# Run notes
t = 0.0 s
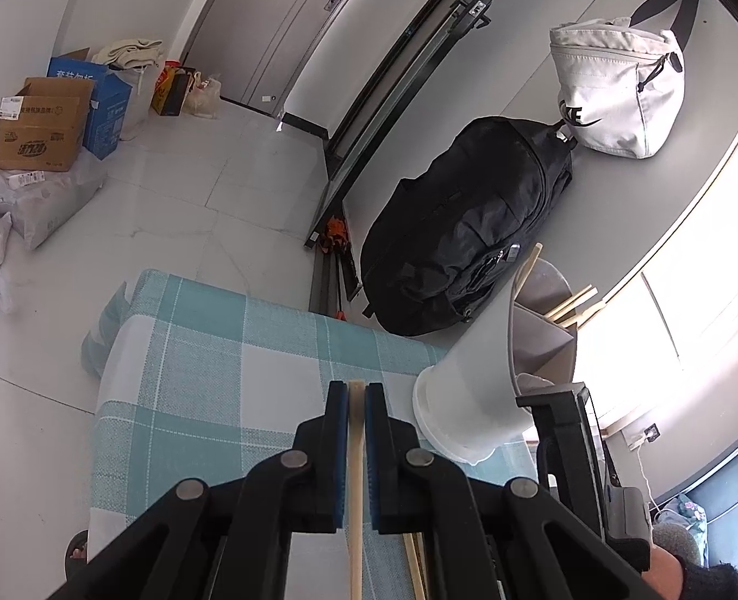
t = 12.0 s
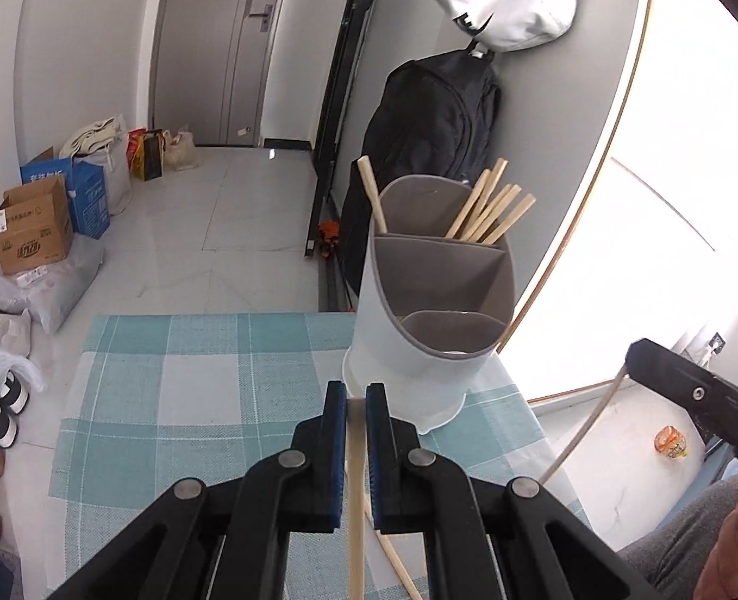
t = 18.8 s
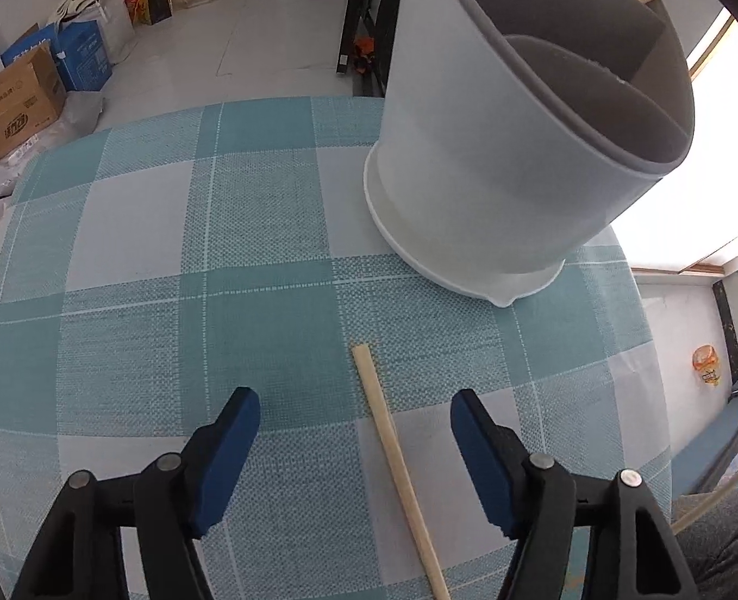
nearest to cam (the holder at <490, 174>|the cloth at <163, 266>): holder
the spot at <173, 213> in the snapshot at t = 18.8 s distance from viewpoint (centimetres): 14
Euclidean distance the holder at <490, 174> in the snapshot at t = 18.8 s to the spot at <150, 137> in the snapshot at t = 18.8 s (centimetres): 20
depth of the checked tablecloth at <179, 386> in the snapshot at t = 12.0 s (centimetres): 24
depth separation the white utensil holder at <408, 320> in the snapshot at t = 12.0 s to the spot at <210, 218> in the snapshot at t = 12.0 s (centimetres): 105
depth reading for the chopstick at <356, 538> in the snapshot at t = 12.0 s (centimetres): 10
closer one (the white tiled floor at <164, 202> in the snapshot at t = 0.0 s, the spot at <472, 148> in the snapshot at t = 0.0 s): spot at <472, 148> in the snapshot at t = 0.0 s
